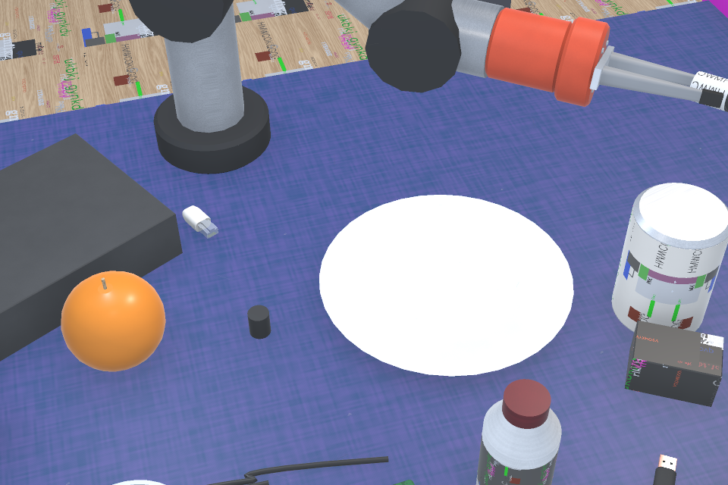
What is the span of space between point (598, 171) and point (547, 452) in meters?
0.393

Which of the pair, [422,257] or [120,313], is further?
[422,257]

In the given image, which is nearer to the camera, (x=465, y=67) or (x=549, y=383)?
(x=549, y=383)

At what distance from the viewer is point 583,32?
869 millimetres

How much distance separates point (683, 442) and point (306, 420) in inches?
10.95

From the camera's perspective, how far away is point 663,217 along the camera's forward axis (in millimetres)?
767

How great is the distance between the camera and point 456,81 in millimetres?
1090

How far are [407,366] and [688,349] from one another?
0.693 feet

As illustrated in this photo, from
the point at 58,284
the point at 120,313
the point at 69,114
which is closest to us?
the point at 120,313

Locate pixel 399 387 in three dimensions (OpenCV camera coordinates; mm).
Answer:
(27, 112, 791)

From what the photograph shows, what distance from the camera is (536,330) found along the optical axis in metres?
0.815

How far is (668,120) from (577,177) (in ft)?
0.455

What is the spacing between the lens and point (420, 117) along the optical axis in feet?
3.425

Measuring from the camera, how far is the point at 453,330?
32.57 inches

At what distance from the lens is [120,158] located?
3.276 ft

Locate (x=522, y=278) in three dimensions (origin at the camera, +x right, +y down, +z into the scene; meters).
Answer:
(0.134, 0.030, 0.866)

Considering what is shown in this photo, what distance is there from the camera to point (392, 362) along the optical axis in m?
0.789
